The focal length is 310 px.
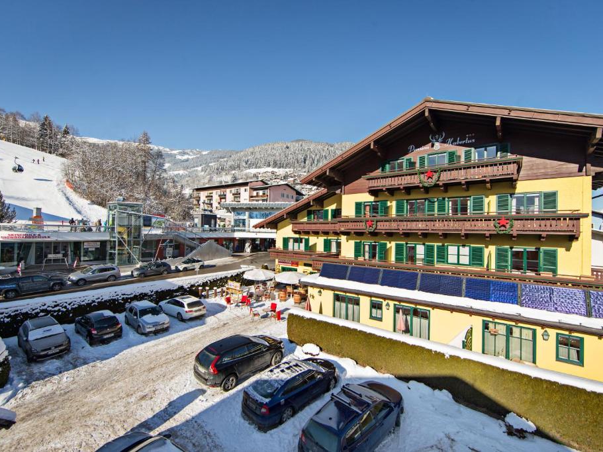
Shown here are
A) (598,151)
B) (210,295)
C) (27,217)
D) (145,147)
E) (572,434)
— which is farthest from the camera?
(145,147)

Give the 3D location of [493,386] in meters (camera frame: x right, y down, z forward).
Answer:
(7.62, 6.39, 12.23)

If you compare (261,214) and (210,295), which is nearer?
(210,295)

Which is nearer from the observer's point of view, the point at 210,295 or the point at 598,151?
the point at 598,151

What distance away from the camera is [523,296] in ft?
51.6

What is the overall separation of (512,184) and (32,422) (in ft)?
83.4

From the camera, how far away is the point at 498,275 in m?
17.5

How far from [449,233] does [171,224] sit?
4365 centimetres

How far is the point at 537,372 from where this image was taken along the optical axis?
11.6m

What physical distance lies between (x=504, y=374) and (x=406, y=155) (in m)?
15.1

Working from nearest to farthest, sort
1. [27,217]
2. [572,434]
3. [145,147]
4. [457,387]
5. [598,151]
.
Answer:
[572,434]
[457,387]
[598,151]
[27,217]
[145,147]

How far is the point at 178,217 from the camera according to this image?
260ft

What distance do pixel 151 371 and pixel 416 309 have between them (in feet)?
47.7

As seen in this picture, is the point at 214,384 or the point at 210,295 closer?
the point at 214,384

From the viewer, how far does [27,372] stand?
1472cm

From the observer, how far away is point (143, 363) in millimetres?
16148

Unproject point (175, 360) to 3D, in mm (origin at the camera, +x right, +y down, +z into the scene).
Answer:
(-6753, 7180, 16459)

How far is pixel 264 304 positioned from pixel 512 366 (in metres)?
19.2

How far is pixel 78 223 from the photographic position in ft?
161

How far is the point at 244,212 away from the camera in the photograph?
6839cm

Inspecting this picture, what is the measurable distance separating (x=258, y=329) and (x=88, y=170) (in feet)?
231

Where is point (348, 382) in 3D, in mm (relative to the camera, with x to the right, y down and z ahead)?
(2189, 7280, 14348)

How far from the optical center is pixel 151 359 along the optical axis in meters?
16.7
